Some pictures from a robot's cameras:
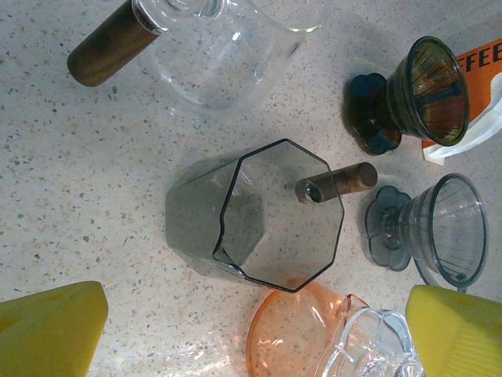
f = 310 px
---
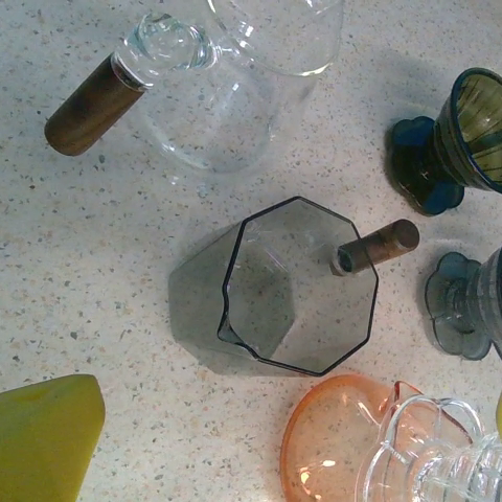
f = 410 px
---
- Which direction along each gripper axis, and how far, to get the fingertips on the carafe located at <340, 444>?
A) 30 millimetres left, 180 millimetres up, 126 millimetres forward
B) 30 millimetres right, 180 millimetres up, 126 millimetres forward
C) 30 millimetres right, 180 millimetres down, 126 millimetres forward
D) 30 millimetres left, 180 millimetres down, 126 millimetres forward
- C
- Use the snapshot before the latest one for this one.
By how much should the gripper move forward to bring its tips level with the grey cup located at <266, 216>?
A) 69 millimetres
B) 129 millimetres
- A
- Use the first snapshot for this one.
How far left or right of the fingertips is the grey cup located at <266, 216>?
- 6 millimetres right
